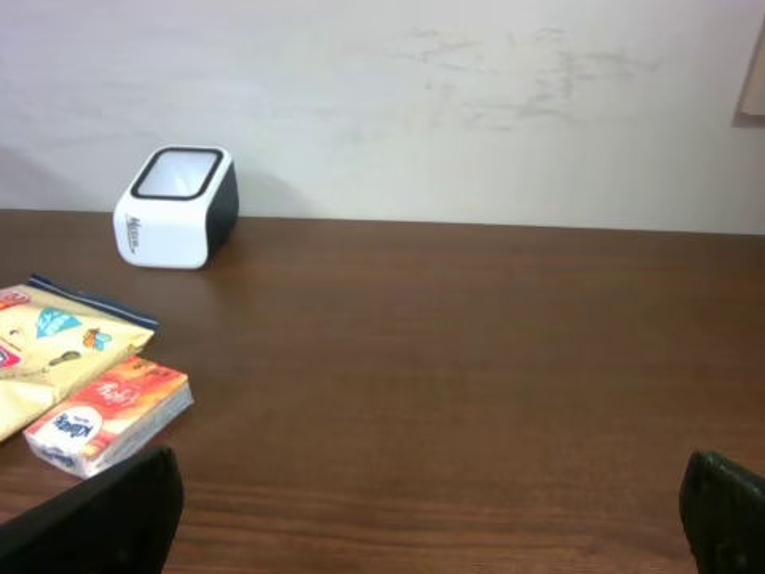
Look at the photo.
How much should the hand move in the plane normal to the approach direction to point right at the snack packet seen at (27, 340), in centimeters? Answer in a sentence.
Aligning the claw with the snack packet seen at (27, 340) in gripper coordinates takes 28 centimeters to the left and 11 centimeters down.

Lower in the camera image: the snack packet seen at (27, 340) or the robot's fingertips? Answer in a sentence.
In the camera image, the robot's fingertips appear lower than the snack packet seen at (27, 340).

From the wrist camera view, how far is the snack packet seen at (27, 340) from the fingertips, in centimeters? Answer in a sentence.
From the fingertips, the distance to the snack packet seen at (27, 340) comes to 38 centimeters.

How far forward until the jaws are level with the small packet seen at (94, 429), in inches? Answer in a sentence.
Only counting the approach direction, the small packet seen at (94, 429) is forward of the fingertip plane by 6 inches.

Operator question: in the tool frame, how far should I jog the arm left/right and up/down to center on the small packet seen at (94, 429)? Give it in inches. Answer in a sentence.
Aligning the claw with the small packet seen at (94, 429) in the gripper's frame takes 7 inches to the left and 5 inches down.

